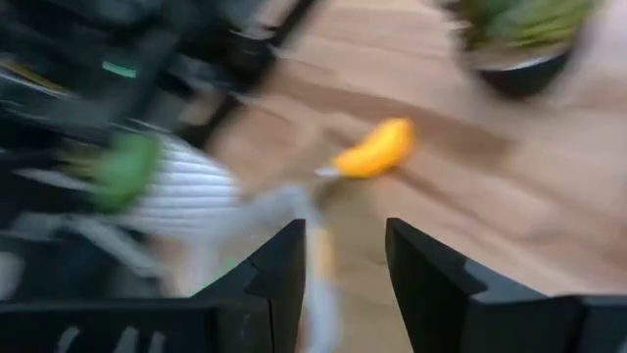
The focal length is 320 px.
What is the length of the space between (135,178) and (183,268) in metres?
0.165

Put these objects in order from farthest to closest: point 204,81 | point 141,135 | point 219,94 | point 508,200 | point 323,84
point 204,81 → point 219,94 → point 323,84 → point 141,135 → point 508,200

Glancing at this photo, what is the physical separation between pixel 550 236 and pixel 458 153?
0.108 meters

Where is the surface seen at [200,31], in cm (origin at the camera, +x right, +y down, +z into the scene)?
(-19.2, -23.3, 50.6)

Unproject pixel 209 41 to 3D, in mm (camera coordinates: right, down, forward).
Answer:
(-186, -228, 530)

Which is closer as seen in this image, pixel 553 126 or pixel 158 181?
pixel 553 126

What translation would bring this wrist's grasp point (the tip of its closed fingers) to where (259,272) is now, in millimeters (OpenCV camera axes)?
(-24, 2, -41)

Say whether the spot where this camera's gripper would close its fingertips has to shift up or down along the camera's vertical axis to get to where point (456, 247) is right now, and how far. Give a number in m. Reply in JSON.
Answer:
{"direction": "down", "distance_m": 0.043}

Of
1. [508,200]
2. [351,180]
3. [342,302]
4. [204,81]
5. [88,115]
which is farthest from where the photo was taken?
[88,115]

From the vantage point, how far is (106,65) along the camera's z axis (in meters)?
0.962

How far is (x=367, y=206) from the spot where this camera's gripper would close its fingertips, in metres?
0.238

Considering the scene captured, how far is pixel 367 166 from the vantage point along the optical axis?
349mm

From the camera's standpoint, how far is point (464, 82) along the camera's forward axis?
13.77 inches

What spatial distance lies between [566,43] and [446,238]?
0.182 meters

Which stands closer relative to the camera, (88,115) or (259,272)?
(259,272)

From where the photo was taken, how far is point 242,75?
0.581m

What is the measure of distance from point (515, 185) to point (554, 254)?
63 millimetres

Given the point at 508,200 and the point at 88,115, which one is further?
the point at 88,115

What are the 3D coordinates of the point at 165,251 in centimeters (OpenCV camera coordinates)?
(-25.1, 12.0, 51.2)

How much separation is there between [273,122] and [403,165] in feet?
0.797

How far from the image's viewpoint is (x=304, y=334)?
313 millimetres

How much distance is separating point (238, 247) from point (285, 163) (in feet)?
0.434

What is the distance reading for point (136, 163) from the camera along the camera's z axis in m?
0.378

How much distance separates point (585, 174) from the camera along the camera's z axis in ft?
0.825

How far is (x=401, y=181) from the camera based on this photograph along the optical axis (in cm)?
33.8

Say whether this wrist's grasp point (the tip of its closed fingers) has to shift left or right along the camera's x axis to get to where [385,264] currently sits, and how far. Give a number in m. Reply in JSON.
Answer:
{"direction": "right", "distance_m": 0.050}

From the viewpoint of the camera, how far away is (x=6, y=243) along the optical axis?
123.6cm
